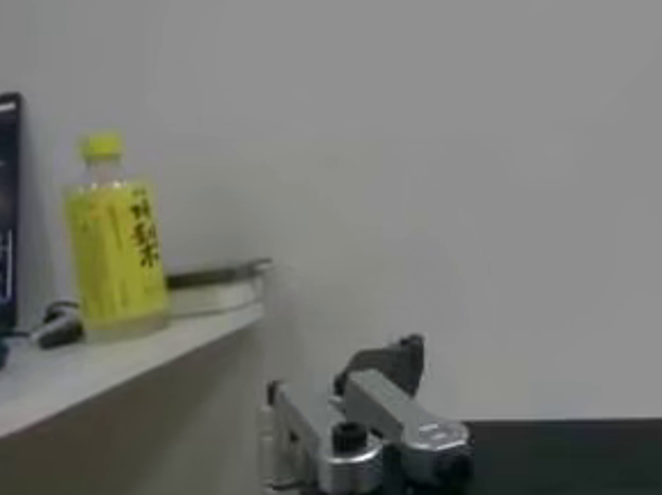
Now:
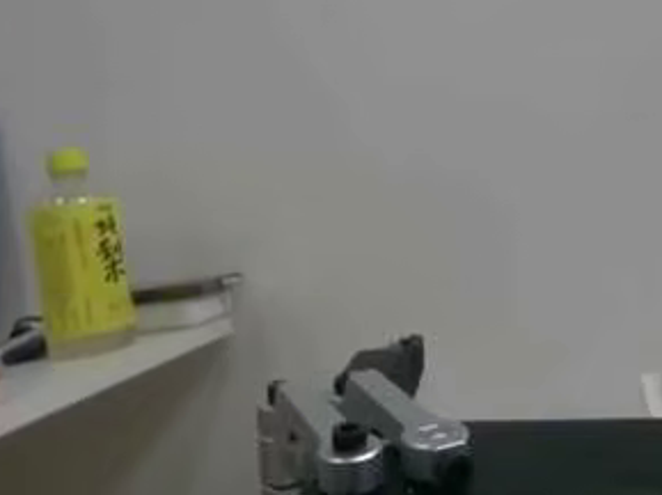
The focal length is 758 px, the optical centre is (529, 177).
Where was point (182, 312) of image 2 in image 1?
[213, 298]
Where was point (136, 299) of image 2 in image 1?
[169, 283]
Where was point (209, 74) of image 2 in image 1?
[238, 59]
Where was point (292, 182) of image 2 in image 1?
[321, 167]
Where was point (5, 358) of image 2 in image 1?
[41, 342]
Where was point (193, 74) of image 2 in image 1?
[222, 59]
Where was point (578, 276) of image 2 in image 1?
[609, 261]
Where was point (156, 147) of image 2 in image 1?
[185, 133]
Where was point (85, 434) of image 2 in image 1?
[116, 419]
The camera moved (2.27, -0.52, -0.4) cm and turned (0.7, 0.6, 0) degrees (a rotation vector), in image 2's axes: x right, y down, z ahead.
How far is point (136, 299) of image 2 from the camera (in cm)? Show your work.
Match in image 1: (169, 283)
Lens distortion: small
Corrected for the turn = (169, 283) rotated by (-0.7, -0.6, 0) degrees = (159, 293)
Disparity in x = 159 - 136 = 23 px
Pixels from centre = 159 - 529 = -370 px
Depth = (focal length × move right - pixels from centre × move ahead) / disparity = (758 × 2.27 - (-370) × (-0.4)) / 23 = (1720.66 - 148) / 23 = 1572.66 / 23 = 68.4 cm
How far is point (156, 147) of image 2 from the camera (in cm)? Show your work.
Match in image 1: (185, 133)
Lens distortion: small
Corrected for the turn = (185, 133) rotated by (-0.7, -0.6, 0) degrees = (176, 142)
Disparity in x = 176 - 156 = 20 px
Pixels from centre = 176 - 529 = -353 px
Depth = (focal length × move right - pixels from centre × move ahead) / disparity = (758 × 2.27 - (-353) × (-0.4)) / 20 = (1720.66 - 141.2) / 20 = 1579.46 / 20 = 79.0 cm
